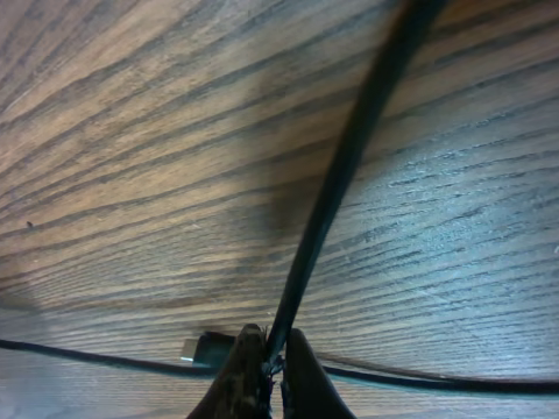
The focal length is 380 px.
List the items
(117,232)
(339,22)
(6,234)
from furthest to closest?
(6,234) → (117,232) → (339,22)

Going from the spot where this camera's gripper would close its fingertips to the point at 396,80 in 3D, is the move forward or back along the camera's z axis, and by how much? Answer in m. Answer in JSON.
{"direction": "back", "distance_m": 0.020}

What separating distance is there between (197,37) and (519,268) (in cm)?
9.4

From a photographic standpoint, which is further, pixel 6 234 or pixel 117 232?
pixel 6 234

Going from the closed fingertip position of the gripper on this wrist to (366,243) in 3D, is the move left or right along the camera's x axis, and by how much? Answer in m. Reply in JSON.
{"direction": "right", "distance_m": 0.023}

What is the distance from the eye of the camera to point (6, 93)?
0.105 metres

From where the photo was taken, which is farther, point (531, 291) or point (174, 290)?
point (174, 290)

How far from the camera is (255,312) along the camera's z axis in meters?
0.136

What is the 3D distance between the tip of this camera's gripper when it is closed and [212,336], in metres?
0.068

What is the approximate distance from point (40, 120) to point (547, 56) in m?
0.123

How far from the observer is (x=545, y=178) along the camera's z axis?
78 millimetres

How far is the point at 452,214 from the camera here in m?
0.090

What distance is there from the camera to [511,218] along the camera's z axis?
86mm

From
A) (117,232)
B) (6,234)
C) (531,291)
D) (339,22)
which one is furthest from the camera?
(6,234)

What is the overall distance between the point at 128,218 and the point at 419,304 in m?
0.095

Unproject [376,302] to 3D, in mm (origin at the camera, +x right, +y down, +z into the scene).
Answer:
(30, 28, 116)

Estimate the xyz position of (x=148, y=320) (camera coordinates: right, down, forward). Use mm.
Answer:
(-56, 48, 162)

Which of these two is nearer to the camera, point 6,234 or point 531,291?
point 531,291

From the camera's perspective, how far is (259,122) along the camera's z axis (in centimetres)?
8.9

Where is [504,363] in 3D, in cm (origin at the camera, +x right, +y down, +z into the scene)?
(7.0, 4.8, 11.6)

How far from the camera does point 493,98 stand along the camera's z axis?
7.2 cm

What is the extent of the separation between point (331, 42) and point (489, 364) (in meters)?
0.110

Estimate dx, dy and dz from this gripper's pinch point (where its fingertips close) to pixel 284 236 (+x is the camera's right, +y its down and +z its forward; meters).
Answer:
(0.001, -0.026, 0.014)

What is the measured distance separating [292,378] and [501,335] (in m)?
0.076

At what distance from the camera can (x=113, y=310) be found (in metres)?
0.165

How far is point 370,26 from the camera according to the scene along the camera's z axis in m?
0.070
